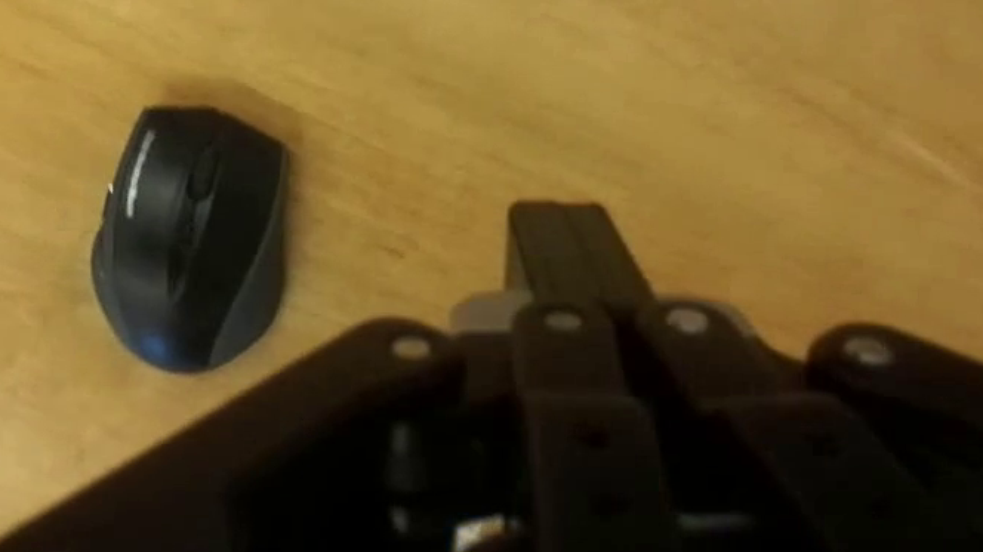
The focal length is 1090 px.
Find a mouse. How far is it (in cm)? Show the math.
Pixel: (190, 240)
Endpoints: (186, 373), (194, 107)
Apparent size = √((194 - 186)² + (373 - 107)²) = 266 px
True size ≈ 10.1 cm
Distance from the camera = focal length × true size / apparent size = 1090 × 10.1 / 266 = 41.4 cm
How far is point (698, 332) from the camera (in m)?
0.12
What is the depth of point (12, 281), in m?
0.42
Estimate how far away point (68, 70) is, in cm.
39.4
